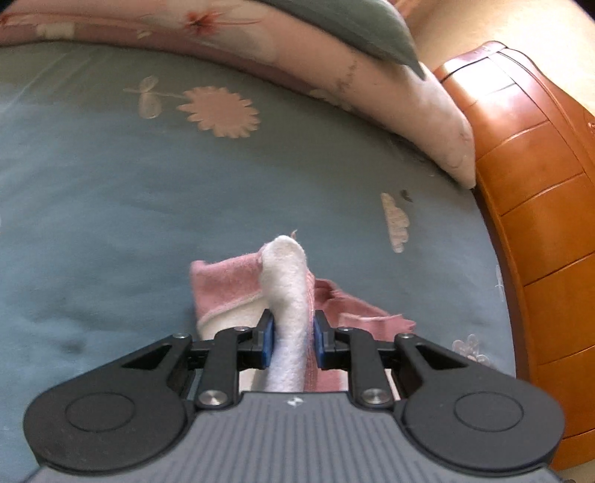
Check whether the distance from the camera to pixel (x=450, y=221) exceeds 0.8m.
no
